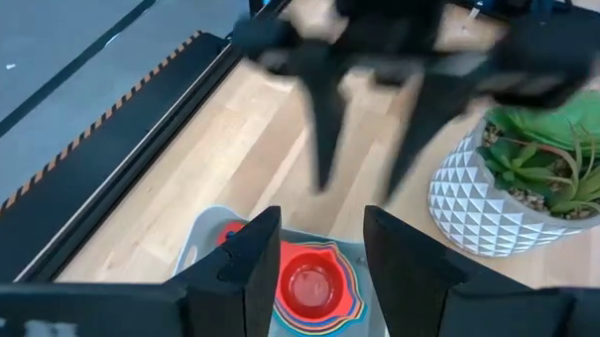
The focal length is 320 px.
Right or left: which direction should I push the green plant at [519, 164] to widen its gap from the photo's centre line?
Right
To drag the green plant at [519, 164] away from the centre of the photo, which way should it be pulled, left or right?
Right
